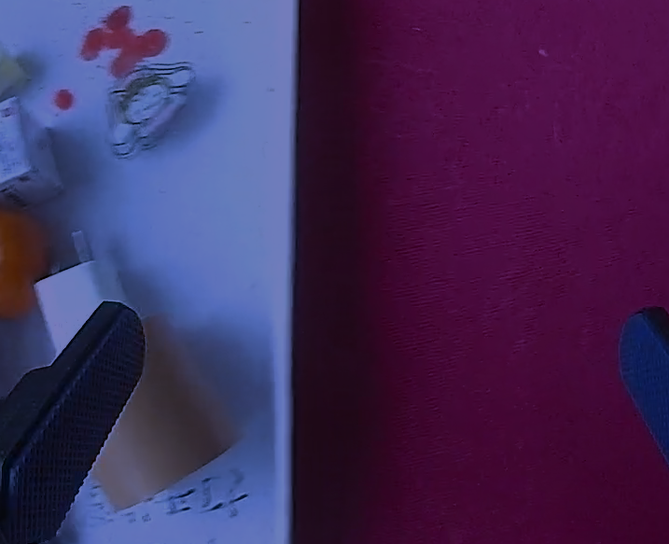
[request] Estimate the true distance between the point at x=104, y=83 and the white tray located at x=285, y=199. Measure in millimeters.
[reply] 107 millimetres.
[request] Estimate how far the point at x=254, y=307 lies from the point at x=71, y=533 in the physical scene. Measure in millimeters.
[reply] 119 millimetres.
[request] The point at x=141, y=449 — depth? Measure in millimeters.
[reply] 156 millimetres.
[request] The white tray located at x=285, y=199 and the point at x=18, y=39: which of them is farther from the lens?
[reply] The point at x=18, y=39.
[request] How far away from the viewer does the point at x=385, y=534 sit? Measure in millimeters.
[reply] 200 millimetres.
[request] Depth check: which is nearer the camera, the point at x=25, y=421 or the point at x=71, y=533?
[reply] The point at x=25, y=421.
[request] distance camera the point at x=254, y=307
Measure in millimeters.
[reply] 209 millimetres.
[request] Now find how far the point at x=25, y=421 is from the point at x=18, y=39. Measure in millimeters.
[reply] 213 millimetres.
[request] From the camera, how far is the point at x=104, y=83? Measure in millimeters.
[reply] 219 millimetres.
